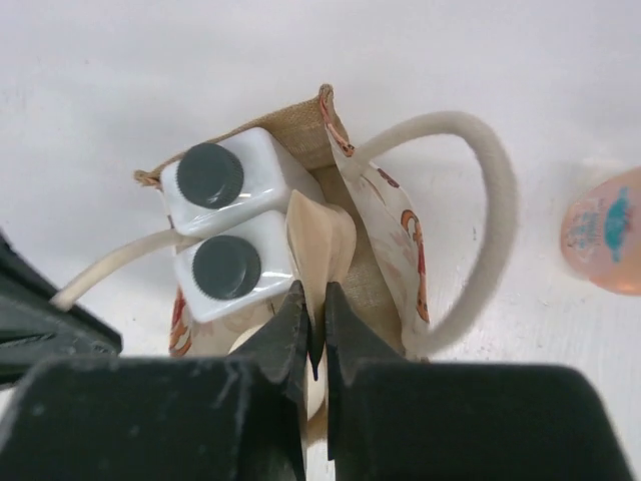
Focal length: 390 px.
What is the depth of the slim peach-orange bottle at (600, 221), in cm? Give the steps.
Real span ~ 7.6 cm
Endpoints: (600, 184), (600, 287)
Span in the image = 287 - 184 = 103 px
Distance from the camera = focal length * real span / span in the image = 390 * 7.6 / 103 = 28.8 cm
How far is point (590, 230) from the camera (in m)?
0.281
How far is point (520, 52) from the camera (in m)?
0.356
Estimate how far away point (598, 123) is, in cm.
33.9
